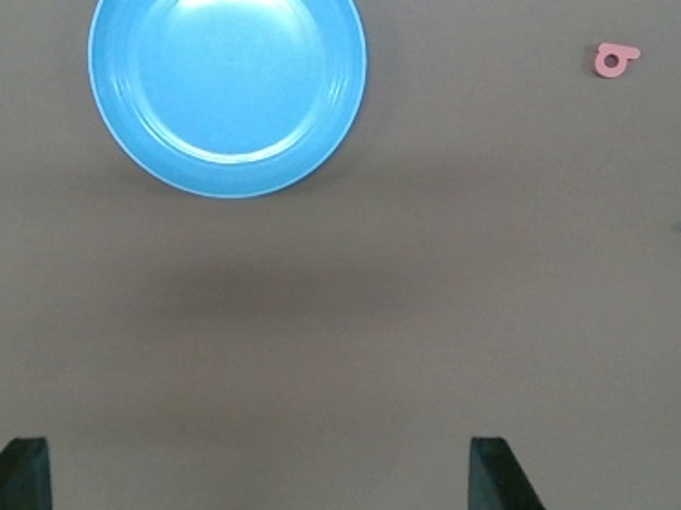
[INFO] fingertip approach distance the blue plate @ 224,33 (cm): 36.8
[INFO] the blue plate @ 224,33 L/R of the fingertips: left
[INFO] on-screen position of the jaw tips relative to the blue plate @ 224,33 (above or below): below
